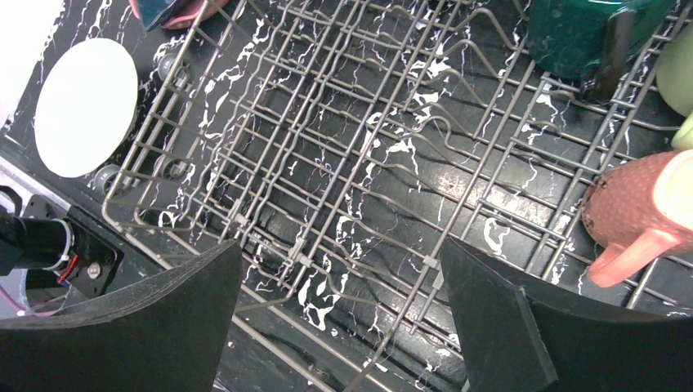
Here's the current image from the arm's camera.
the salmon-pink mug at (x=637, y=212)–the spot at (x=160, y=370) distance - 24 centimeters
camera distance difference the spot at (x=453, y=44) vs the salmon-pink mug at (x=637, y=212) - 13 centimeters
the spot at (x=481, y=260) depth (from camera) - 11 centimeters
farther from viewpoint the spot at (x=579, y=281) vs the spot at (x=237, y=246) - the spot at (x=579, y=281)
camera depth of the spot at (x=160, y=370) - 8 centimeters
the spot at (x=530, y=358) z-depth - 8 centimeters
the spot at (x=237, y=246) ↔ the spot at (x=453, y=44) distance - 29 centimeters
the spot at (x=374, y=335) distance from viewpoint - 32 centimeters
